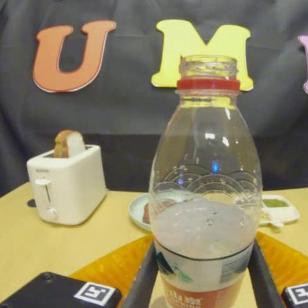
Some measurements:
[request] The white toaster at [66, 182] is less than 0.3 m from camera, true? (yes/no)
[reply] No
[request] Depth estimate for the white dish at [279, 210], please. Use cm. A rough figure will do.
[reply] 46 cm
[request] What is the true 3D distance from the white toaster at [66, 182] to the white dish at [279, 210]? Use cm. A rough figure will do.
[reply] 51 cm
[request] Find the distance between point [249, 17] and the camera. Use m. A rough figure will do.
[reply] 0.61 m
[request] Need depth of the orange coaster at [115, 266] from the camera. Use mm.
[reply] 104 mm
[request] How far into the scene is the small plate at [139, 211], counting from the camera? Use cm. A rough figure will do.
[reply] 53 cm
